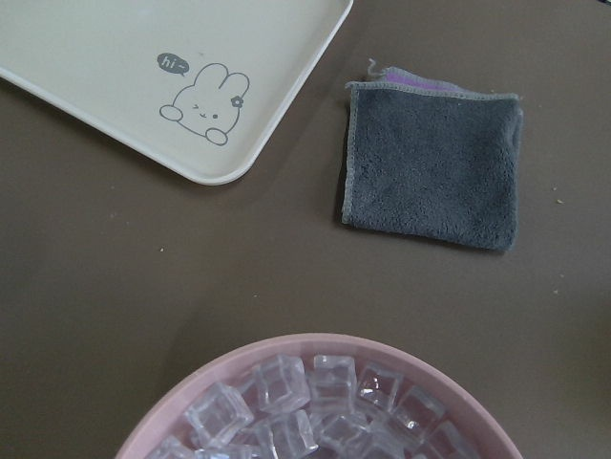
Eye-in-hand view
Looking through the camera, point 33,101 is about 35 cm away.
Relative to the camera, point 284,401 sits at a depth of 23 cm.
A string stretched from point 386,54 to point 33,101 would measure 28 cm.
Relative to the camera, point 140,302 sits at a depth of 31 cm.
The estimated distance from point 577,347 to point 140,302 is 30 cm.
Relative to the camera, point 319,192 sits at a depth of 33 cm.
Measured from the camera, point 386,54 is 36 cm away.
